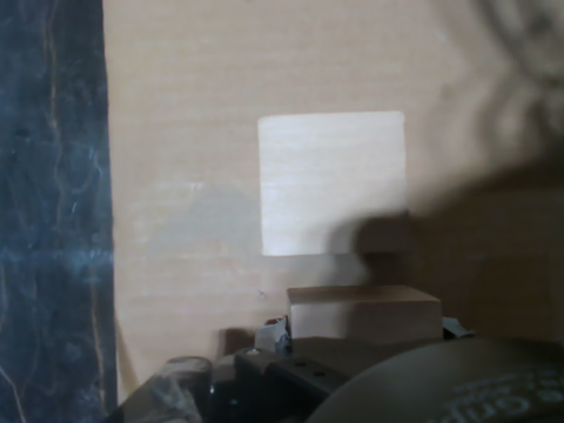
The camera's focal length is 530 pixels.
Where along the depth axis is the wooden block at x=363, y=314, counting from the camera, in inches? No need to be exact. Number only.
7

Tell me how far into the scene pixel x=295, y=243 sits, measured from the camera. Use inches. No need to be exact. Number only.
9

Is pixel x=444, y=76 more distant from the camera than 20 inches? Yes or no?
No.

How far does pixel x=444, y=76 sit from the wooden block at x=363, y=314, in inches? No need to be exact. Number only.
5

